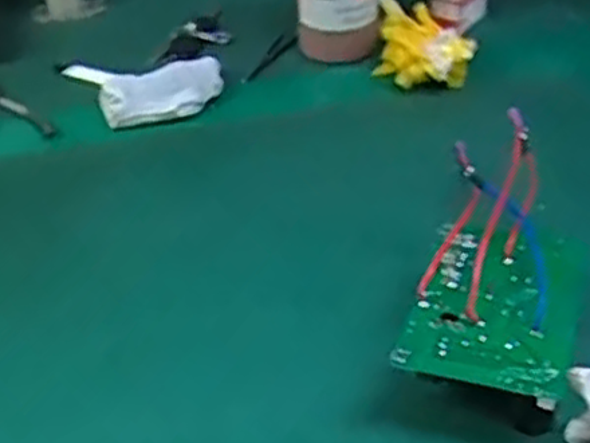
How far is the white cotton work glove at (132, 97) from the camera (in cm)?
92.7
